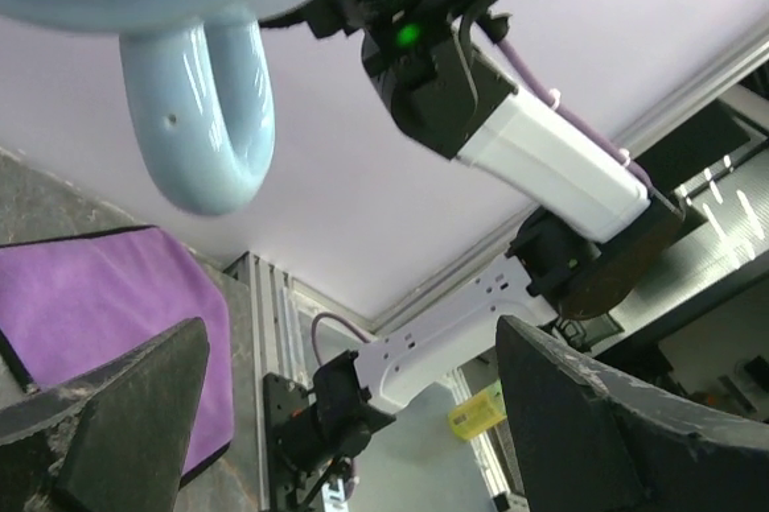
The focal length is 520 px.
Is the claim 'the handle at (197, 79) is not on the right side of the photo' correct? Answer: Yes.
Is there more horizontal room between the mug at (183, 3) and the left edge of the photo than between it and the right edge? Answer: No.
